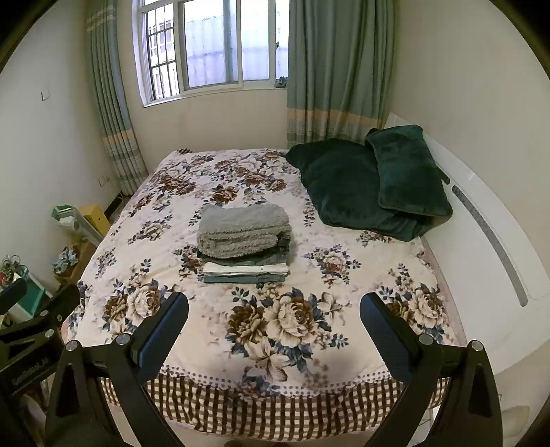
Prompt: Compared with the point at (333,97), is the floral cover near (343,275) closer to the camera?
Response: yes

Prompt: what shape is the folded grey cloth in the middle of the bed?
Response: it's roughly rectangular with soft, rounded edges.

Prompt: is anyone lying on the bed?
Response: no, nobody's there

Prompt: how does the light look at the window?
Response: very bright, almost washed out

